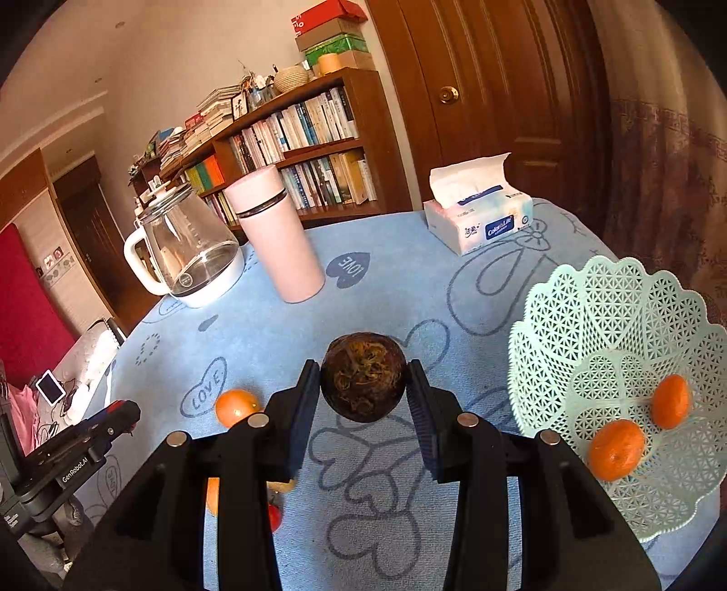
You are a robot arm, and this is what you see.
camera to the spot at pixel 592,343 distance pls Answer: 0.173 m.
I'd like the distance from the camera to the spot at pixel 439,177. Answer: 0.302 m.
What's nearer the camera in this picture, the spot at pixel 461,148 or the spot at pixel 480,320? Answer: The spot at pixel 480,320.
How much distance separates the camera from the spot at pixel 422,129? Answer: 0.926 m.
Say how far the spot at pixel 461,148 is from the spot at pixel 480,320. Answer: 0.931 m.
